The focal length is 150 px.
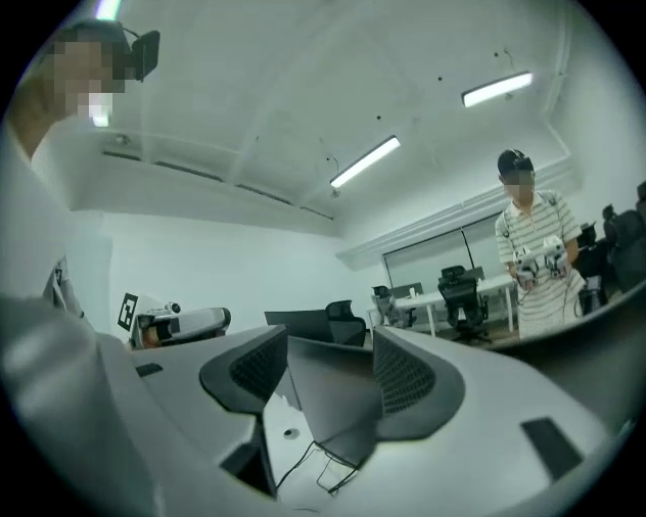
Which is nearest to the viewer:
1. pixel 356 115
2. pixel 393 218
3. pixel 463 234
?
pixel 356 115

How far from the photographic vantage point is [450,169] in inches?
86.26

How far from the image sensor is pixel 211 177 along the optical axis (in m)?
2.215

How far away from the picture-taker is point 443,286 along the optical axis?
1.759m

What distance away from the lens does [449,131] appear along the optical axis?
1.735 metres

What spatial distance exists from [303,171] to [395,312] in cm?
294.4

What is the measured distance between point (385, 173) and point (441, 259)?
215.1 centimetres

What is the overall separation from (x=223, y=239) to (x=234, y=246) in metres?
0.200

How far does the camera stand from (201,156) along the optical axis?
1840 millimetres

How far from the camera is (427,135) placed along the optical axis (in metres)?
1.780

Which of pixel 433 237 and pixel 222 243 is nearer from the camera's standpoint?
pixel 222 243

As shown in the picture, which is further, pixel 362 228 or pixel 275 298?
pixel 362 228

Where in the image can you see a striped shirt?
(528, 250)

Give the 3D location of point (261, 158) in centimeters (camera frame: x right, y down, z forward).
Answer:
(-105.0, -166.9, 223.4)

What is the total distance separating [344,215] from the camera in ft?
13.633

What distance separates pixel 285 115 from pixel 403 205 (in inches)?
108.84

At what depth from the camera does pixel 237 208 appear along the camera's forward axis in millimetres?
2423

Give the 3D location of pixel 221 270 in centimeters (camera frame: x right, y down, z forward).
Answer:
(-140.6, 16.8, 192.9)
